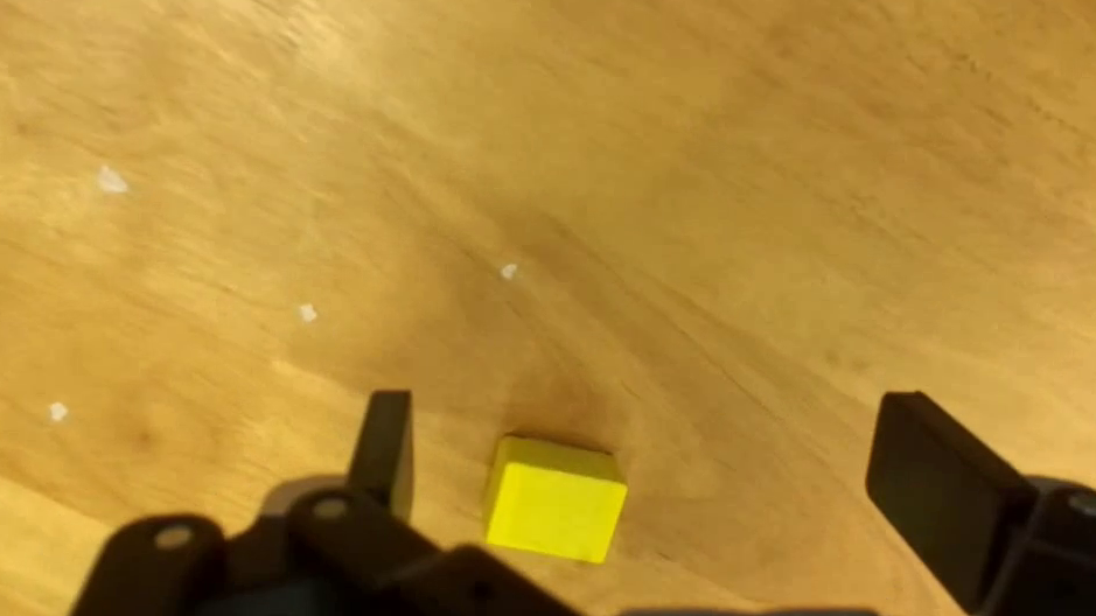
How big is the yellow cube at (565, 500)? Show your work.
True span ≈ 3.9 cm
Opposite edges: (488, 487), (620, 510)
Span in pixels = √((620 - 488)² + (510 - 487)²) = 134 px
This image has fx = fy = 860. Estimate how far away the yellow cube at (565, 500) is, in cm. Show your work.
Depth = focal length × true span / span in pixels = 860 × 3.9 / 134 = 25.0 cm
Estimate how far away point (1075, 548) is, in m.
0.106
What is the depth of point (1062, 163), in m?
0.239
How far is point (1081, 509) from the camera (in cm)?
11.6
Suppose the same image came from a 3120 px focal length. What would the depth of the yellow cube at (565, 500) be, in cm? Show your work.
Depth = focal length × true span / span in pixels = 3120 × 3.9 / 134 = 90.8 cm
